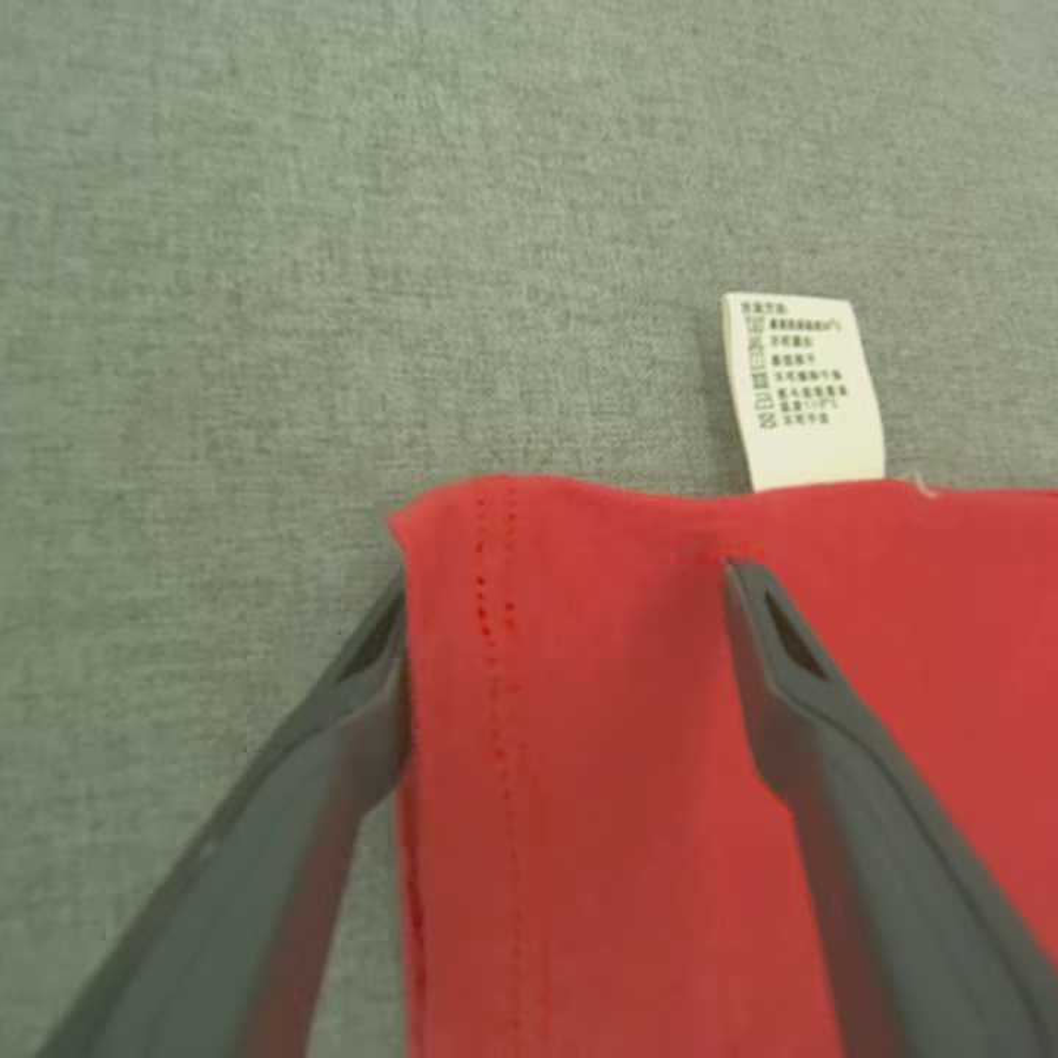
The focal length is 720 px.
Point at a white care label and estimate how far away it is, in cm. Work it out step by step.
Location: (805, 390)
Edges: (794, 295), (813, 482)
Apparent size = √((813 - 794)² + (482 - 295)²) = 188 px
Physical size ≈ 3.1 cm
Depth = focal length · physical size / apparent size = 720 · 3.1 / 188 = 11.9 cm
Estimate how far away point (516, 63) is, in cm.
11.5
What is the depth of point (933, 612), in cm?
11.7
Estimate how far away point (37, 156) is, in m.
0.093
